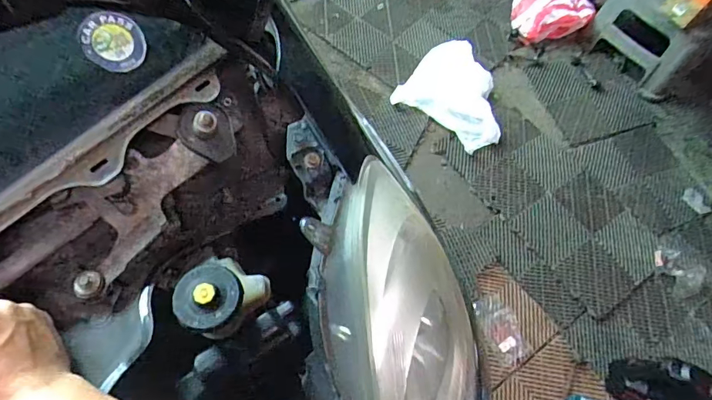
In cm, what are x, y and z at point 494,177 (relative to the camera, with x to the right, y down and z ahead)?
(49.9, -8.2, 166.4)

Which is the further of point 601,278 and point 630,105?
point 630,105

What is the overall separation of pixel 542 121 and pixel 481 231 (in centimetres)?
57.6

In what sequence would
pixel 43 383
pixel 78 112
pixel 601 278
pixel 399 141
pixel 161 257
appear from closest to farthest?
pixel 43 383
pixel 78 112
pixel 161 257
pixel 601 278
pixel 399 141

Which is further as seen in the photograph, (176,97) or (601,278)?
(601,278)

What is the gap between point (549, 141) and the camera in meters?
1.771

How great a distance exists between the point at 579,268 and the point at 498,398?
0.509m

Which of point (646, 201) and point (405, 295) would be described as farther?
point (646, 201)

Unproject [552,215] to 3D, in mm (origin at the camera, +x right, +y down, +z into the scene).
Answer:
(686, 55, 1613)

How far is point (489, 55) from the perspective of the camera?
196.5 centimetres

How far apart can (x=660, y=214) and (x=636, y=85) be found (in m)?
0.596

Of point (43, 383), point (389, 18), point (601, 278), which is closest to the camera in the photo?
point (43, 383)

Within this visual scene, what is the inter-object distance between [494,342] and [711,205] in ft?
3.270

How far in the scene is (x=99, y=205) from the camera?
49.8 centimetres

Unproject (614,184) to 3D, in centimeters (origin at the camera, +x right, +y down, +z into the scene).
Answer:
(95.3, -5.8, 169.9)

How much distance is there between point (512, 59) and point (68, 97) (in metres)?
1.832

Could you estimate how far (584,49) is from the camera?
1.955 m

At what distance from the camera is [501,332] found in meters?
1.421

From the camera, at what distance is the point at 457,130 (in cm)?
174.2

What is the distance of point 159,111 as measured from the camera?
1.610 feet

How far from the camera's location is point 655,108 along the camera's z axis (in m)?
1.892

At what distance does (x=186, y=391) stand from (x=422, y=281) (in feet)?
0.927

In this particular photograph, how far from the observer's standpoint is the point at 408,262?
20.02 inches
